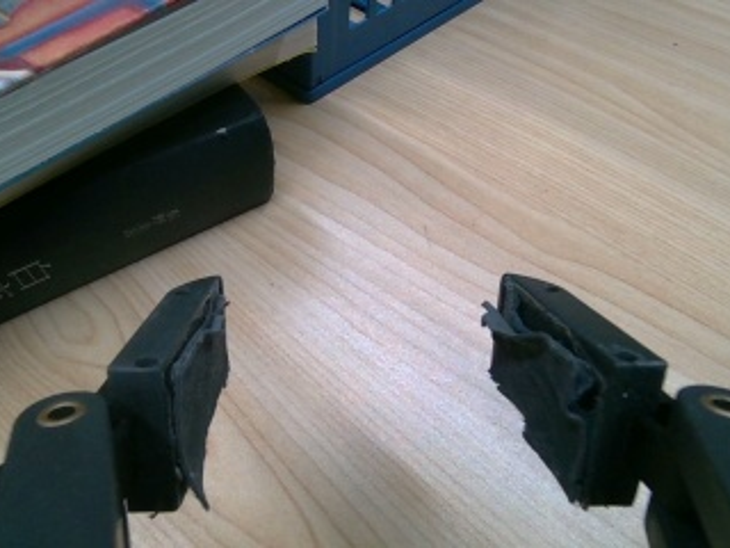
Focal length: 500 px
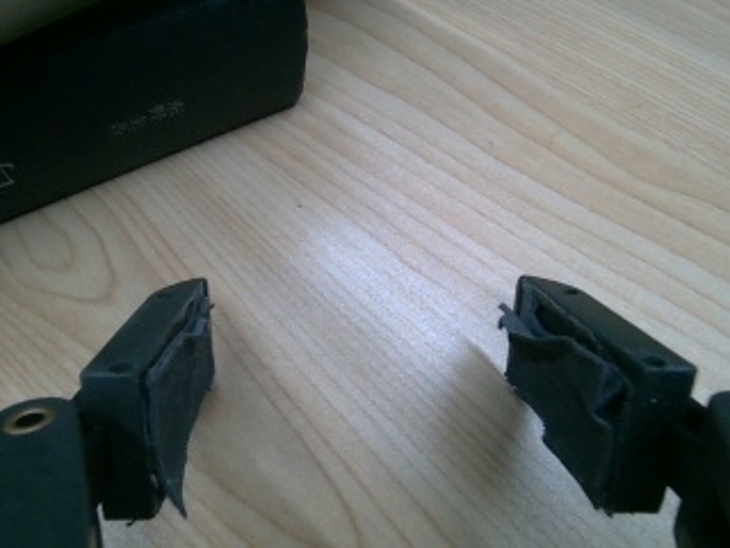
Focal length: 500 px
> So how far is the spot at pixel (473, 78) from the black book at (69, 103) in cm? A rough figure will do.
roughly 12 cm
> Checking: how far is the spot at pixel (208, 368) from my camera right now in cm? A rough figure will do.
roughly 10 cm
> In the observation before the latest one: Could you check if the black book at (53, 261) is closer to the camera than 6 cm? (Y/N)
N
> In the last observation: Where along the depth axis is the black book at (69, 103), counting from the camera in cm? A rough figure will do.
roughly 10 cm
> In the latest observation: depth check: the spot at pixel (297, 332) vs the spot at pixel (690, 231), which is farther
the spot at pixel (690, 231)
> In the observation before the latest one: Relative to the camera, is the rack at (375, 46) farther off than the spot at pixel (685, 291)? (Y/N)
Y
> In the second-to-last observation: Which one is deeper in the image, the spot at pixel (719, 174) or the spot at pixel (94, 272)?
the spot at pixel (719, 174)
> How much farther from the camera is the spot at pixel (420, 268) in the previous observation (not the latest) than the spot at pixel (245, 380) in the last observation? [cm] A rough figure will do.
7 cm
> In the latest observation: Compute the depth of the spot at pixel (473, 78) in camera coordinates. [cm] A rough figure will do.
roughly 16 cm
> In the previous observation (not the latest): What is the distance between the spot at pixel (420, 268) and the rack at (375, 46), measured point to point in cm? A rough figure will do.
roughly 12 cm
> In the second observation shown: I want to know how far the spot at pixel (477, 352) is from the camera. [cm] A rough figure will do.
roughly 11 cm
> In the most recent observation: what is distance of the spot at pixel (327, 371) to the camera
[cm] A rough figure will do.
roughly 11 cm
